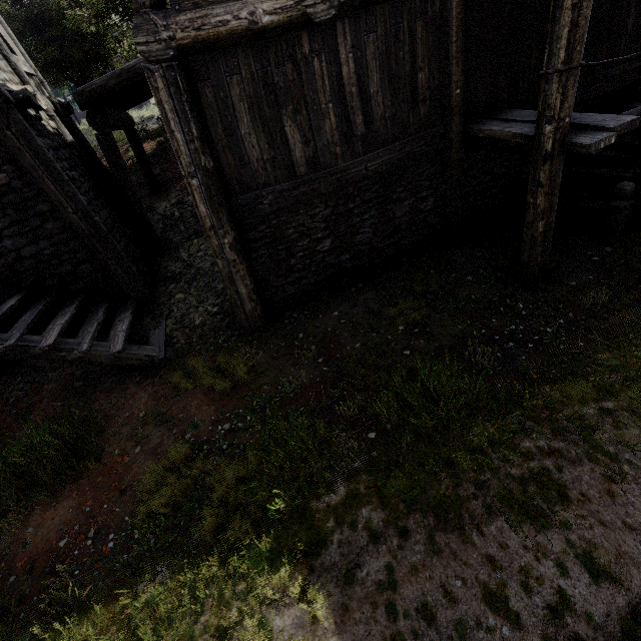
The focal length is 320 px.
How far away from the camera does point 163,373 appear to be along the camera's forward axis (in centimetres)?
661

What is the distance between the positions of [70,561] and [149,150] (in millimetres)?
20038

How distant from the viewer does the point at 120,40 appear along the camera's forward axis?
652 inches

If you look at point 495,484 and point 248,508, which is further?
point 248,508

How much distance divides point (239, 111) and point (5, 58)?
653 cm

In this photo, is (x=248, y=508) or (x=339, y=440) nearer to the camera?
(x=248, y=508)

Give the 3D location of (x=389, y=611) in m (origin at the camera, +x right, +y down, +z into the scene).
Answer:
(0.62, 2.63, 2.89)

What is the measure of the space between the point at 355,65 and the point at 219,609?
25.3 feet

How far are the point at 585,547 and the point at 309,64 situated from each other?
7076 millimetres

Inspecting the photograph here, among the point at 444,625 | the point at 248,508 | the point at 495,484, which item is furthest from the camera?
the point at 248,508

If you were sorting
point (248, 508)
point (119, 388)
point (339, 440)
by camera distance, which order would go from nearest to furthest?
point (248, 508) → point (339, 440) → point (119, 388)

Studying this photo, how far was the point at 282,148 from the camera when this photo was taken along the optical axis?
5.65m

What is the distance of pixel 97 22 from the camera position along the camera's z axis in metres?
13.7

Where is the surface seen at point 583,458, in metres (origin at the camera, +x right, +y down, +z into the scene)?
(2.78, 1.46, 3.39)

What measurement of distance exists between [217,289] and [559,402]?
7.24 m

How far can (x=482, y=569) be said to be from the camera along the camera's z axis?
2947 mm

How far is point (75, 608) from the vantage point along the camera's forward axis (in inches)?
141

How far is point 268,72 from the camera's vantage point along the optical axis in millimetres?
5102

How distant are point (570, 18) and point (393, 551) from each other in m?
6.59

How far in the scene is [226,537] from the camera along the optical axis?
3.76m

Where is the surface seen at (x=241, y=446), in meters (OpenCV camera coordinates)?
(-1.16, 1.85, 4.72)

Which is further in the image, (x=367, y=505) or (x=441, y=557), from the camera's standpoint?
(x=367, y=505)

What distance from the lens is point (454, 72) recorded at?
585 centimetres
